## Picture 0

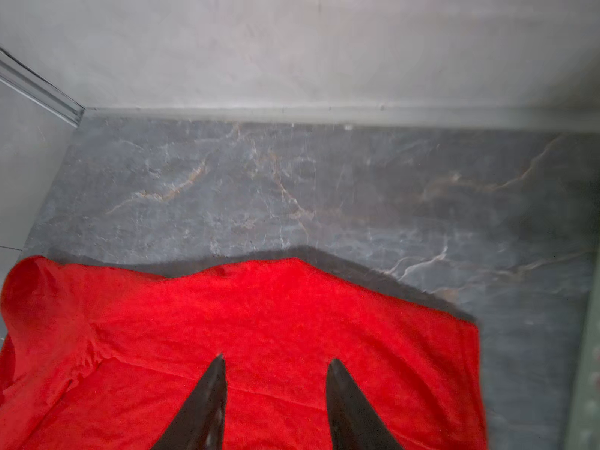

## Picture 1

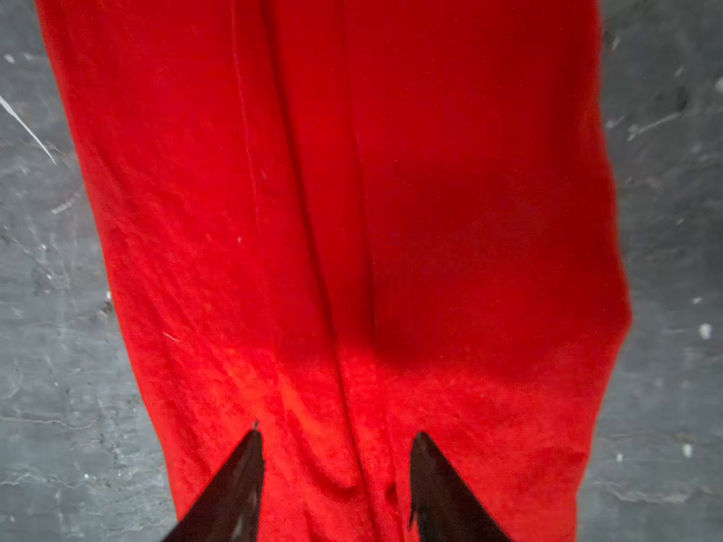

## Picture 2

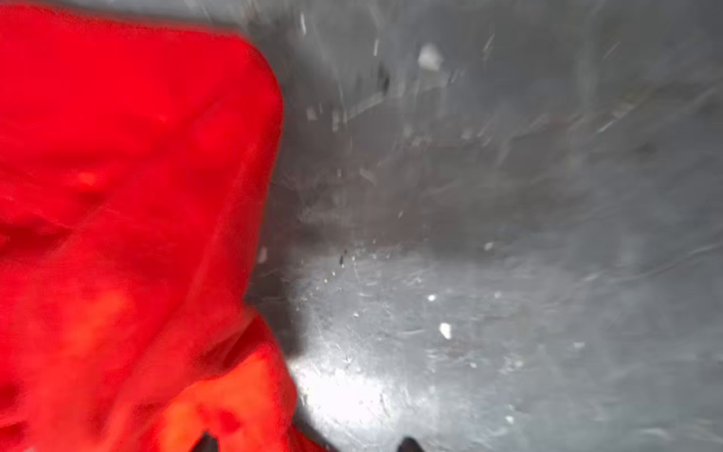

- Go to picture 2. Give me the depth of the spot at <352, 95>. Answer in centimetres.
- It's about 15.8 centimetres away.
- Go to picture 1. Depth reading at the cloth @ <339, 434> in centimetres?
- It's 15.6 centimetres away.
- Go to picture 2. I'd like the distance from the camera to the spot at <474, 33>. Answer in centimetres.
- 15.7 centimetres.
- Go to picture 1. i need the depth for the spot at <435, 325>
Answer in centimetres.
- The depth is 15.3 centimetres.
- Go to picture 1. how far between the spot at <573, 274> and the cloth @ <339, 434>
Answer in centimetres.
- Roughly 13.7 centimetres.
